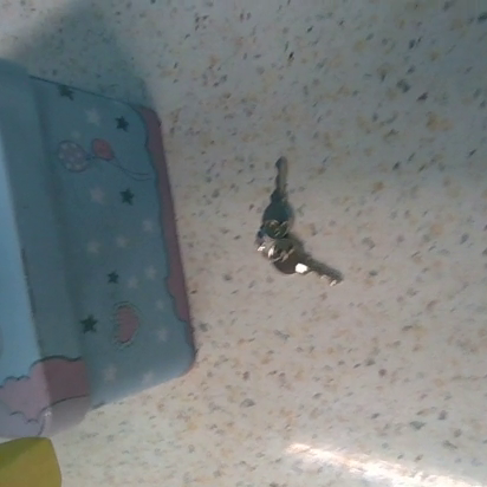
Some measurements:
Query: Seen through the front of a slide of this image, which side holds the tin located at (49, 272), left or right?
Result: Left.
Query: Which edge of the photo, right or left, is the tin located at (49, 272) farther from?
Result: Right.
